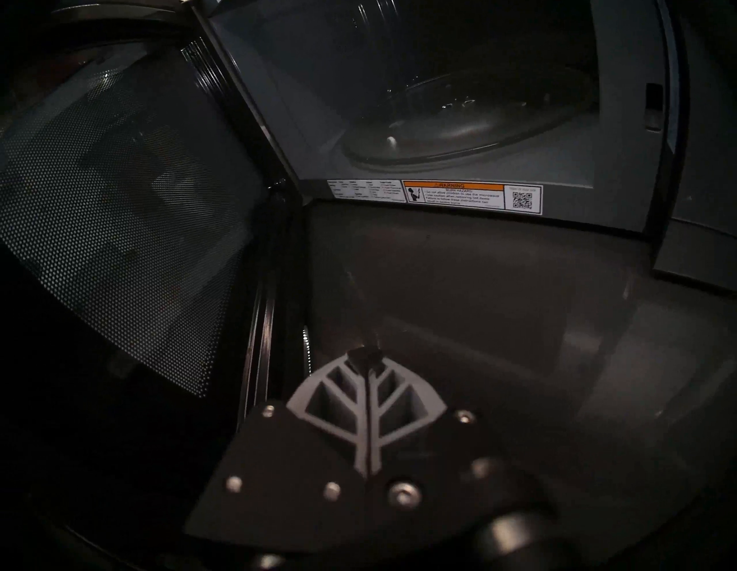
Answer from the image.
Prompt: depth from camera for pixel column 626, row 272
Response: About 171 mm

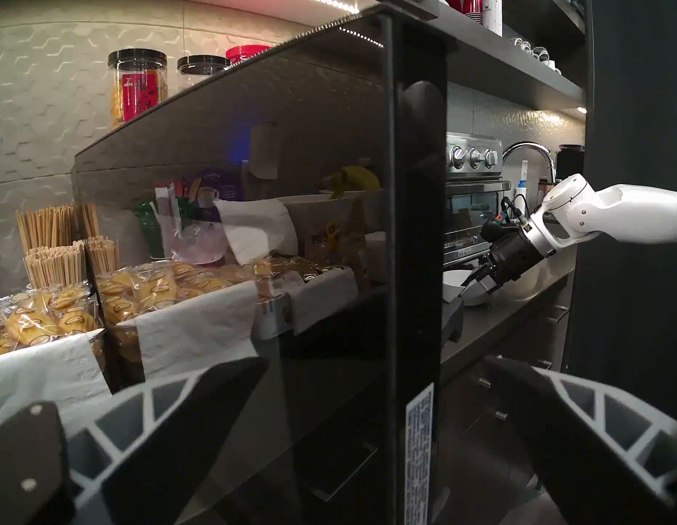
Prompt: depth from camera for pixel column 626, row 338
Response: About 776 mm

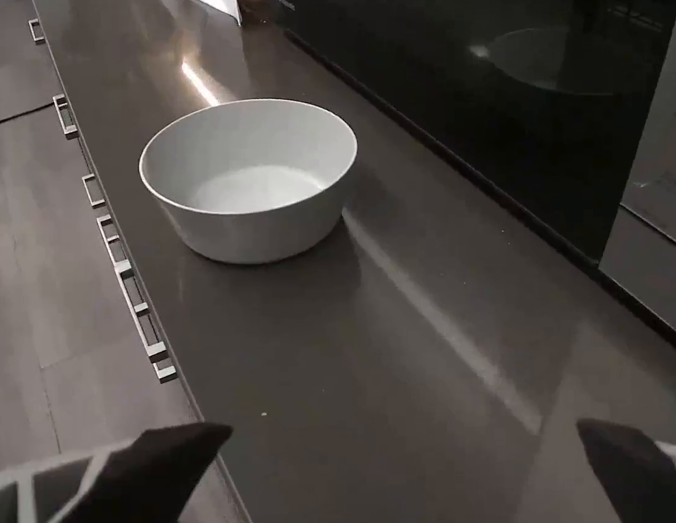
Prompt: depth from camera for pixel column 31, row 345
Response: About 1487 mm

